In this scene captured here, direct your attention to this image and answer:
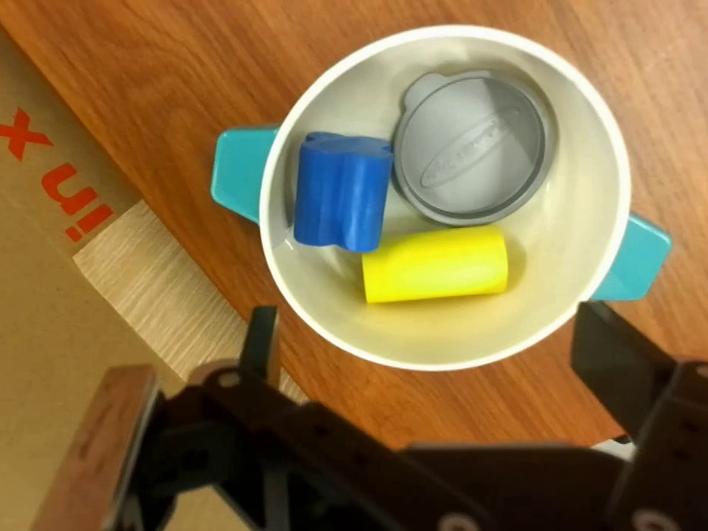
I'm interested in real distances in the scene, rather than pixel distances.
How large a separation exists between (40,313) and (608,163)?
0.737 feet

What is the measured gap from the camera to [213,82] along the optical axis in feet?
0.766

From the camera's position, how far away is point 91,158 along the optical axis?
0.276 meters

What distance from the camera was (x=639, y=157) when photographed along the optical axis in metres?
0.239

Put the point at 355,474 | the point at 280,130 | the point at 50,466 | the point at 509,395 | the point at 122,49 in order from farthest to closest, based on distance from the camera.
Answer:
the point at 509,395 > the point at 122,49 > the point at 50,466 > the point at 280,130 > the point at 355,474

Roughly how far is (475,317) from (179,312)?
151 millimetres

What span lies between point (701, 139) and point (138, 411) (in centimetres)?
24.4

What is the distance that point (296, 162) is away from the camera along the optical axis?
0.218 m

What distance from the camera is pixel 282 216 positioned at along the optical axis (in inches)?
8.50

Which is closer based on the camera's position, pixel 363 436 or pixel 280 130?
pixel 363 436

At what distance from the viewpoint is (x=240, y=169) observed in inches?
7.44

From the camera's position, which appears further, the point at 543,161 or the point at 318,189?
the point at 543,161

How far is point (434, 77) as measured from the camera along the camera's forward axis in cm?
22.1

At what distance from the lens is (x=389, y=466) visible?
0.082 m

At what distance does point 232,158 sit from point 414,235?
9.1cm

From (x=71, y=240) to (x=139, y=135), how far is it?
58 mm

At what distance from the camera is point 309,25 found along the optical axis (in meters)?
0.223

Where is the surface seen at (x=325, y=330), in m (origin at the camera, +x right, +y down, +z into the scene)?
(-0.012, 0.026, 0.218)

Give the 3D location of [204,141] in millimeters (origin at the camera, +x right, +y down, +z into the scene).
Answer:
(-68, -57, 245)

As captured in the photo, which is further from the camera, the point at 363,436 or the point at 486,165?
the point at 486,165

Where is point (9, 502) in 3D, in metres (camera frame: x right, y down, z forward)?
(-0.118, 0.081, 0.180)

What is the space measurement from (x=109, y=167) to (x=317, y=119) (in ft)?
0.439

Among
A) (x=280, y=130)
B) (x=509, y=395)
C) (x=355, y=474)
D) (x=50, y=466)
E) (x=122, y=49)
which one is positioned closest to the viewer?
(x=355, y=474)
